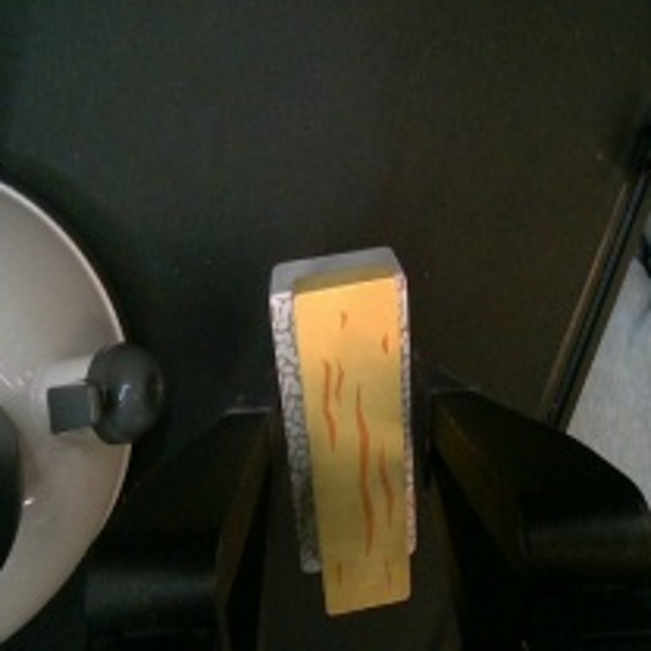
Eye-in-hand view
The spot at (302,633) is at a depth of 11 inches.
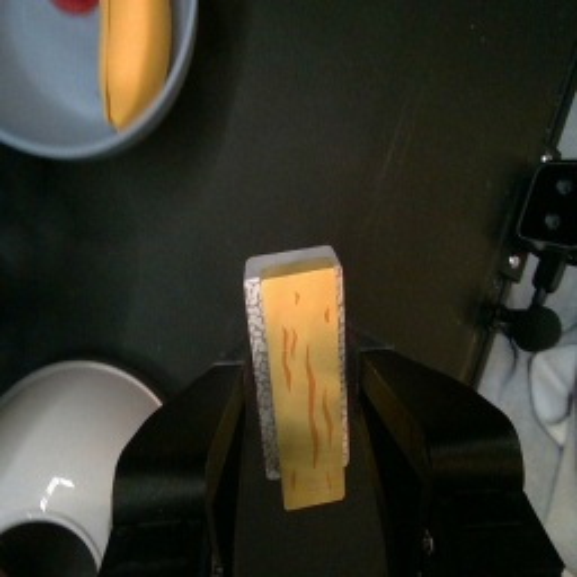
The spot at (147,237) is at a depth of 10 inches.
